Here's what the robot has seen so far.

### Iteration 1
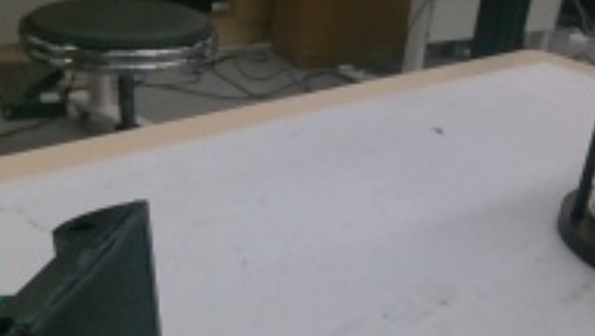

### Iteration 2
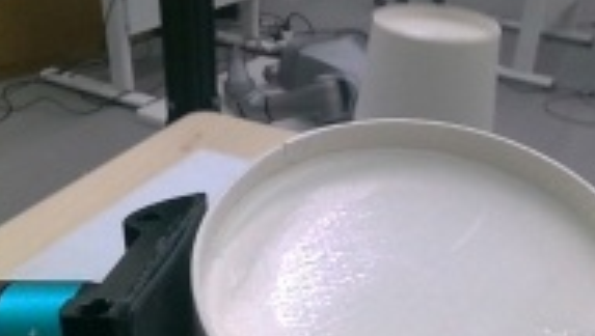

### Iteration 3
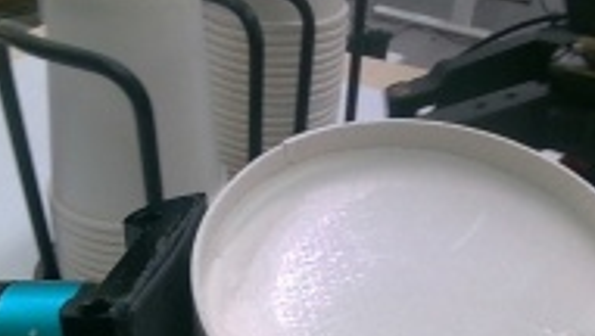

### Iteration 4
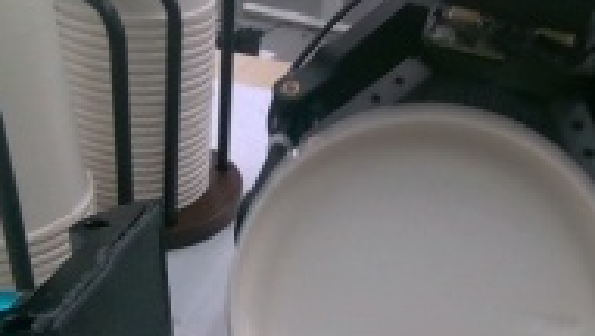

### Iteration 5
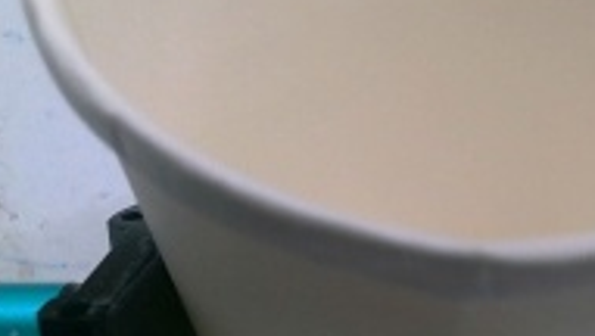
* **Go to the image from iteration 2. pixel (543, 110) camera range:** 2.422 meters
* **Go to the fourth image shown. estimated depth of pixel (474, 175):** 0.094 meters
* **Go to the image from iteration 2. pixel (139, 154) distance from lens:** 0.656 meters
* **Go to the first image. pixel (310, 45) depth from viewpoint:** 2.748 meters
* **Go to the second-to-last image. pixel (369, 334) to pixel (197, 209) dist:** 0.268 meters
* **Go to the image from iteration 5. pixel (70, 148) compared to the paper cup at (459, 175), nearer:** the paper cup at (459, 175)
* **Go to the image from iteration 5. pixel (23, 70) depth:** 0.195 meters
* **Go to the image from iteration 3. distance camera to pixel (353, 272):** 0.083 meters
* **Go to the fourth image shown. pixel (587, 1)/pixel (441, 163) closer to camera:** pixel (441, 163)
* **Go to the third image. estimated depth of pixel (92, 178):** 0.262 meters
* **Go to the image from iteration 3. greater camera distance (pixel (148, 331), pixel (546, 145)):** pixel (546, 145)
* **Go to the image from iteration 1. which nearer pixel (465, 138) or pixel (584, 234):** pixel (584, 234)
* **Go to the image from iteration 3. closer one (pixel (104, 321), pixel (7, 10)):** pixel (104, 321)
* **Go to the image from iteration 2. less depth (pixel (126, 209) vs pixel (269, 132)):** pixel (126, 209)
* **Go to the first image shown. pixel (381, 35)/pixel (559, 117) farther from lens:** pixel (381, 35)
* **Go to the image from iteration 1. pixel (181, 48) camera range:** 1.135 meters
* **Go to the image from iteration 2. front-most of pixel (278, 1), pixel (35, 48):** pixel (35, 48)
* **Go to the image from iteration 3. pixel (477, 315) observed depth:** 0.078 meters
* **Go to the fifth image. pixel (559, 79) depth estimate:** 0.080 meters
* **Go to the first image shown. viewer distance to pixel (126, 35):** 1.100 meters
